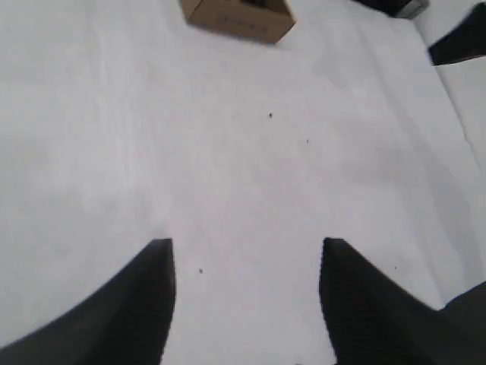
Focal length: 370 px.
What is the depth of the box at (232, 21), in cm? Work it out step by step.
Physical size ≈ 15.2 cm
Edge pixels: (187, 21), (295, 21)
Size in the image = 295 - 187 = 108 px
Depth = focal length × physical size / size in the image = 370 × 15.2 / 108 = 52.1 cm
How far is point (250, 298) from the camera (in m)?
0.36
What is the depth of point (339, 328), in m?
0.10
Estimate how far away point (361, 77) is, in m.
0.69
